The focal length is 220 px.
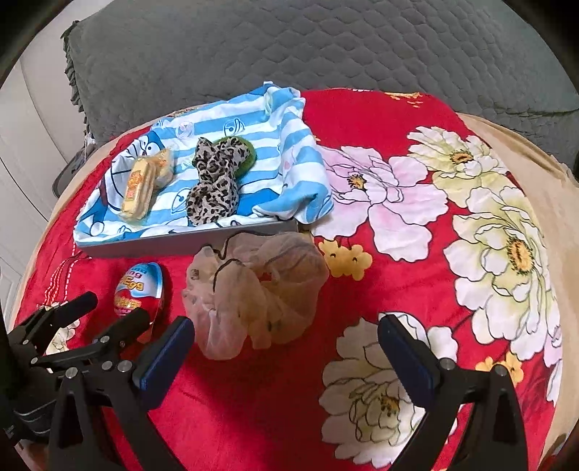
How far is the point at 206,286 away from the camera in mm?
136

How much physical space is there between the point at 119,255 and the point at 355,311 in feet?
0.85

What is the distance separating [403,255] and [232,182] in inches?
6.22

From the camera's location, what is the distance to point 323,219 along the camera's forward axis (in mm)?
179

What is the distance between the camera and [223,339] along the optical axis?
4.69 inches

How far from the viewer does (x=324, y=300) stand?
14.8 centimetres

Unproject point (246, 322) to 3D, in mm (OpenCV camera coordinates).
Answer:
(-22, 37, 113)

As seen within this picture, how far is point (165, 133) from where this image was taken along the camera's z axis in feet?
0.98

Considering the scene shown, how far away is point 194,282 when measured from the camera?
0.14 metres

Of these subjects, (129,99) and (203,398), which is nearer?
(203,398)

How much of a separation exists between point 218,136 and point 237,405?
1.147ft

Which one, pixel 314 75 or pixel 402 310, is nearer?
pixel 402 310

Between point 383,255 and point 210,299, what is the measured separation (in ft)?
0.42

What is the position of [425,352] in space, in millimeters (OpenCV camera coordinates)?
(55, 40, 71)

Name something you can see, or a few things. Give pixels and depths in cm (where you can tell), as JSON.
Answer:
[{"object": "crumpled sheer mesh bag", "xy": [253, 290]}, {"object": "red blanket", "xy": [416, 188], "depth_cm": 19.2}]

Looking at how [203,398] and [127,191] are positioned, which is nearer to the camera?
[203,398]

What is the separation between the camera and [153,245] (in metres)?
0.19

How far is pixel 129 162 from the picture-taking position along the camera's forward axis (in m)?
0.27
